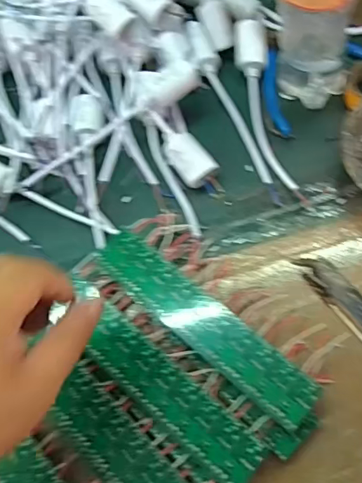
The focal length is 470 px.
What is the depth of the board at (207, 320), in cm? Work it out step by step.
Endpoints: (109, 241), (309, 414)
True size ≈ 19.9 cm
Size in the image = √((309 − 109)² + (414 − 241)²) = 264 px
Depth = focal length × true size ÷ size in the image = 470 × 19.9 ÷ 264 = 35.4 cm
